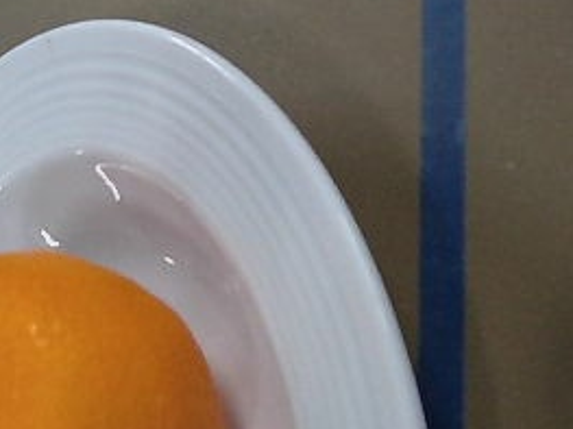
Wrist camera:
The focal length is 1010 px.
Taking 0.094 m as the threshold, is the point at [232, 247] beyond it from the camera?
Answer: Yes.
